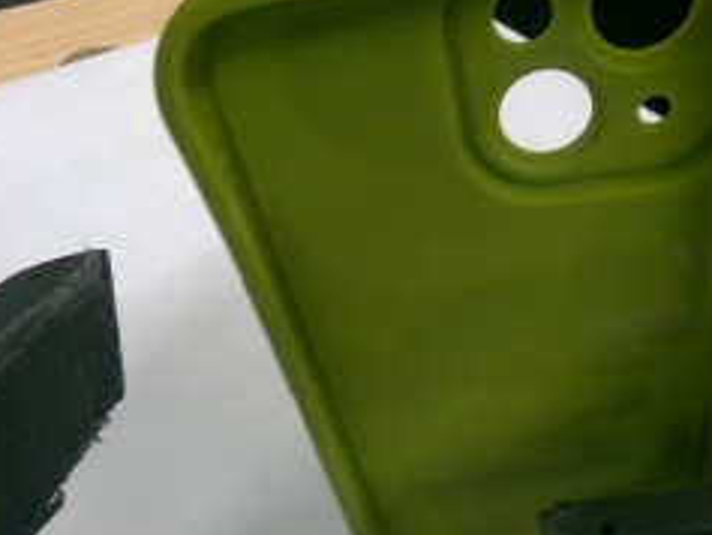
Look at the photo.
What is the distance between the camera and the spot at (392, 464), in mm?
around 126 mm
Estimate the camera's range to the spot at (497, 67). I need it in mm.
around 84 mm
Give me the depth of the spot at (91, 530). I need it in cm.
around 19.9 cm
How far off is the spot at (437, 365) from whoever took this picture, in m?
around 0.112 m
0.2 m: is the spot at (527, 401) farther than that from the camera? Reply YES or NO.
NO
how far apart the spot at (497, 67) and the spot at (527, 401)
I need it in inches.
around 2.3 in
